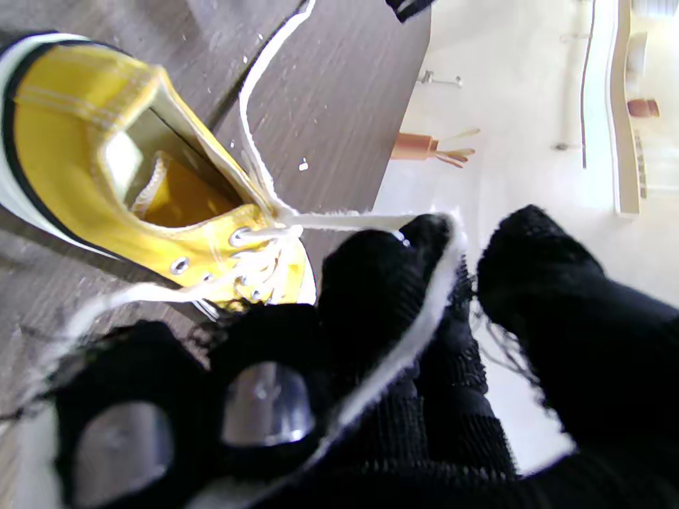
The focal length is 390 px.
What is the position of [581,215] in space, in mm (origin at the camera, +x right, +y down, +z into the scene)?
(352, -57, 573)

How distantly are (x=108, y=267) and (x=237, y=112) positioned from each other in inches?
5.42

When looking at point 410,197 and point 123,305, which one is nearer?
point 123,305

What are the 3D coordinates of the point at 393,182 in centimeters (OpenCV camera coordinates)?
(9.5, -12.8, 68.8)

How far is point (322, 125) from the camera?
42.2 cm

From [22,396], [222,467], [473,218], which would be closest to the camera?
[222,467]

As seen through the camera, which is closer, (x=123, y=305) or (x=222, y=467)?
(x=222, y=467)

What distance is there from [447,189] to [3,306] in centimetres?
62.0

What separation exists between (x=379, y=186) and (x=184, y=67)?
50.7cm

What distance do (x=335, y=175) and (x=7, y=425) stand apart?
1.344ft

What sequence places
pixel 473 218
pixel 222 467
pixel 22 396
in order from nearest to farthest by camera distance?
pixel 222 467, pixel 22 396, pixel 473 218

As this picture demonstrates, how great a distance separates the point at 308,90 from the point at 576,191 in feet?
1.483

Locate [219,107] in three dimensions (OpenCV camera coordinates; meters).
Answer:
(-0.073, -0.089, 0.234)

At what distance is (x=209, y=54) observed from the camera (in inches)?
8.61

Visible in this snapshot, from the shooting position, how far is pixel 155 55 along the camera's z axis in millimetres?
178

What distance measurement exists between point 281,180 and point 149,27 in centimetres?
17.2

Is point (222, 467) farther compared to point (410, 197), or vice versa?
point (410, 197)

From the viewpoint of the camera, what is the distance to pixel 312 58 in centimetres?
37.1

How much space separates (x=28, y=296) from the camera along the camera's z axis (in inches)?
5.19

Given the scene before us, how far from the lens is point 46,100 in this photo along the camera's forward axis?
0.094 metres

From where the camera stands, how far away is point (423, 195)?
657 millimetres

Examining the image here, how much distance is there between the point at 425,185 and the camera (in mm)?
670

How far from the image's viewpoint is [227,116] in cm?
24.2
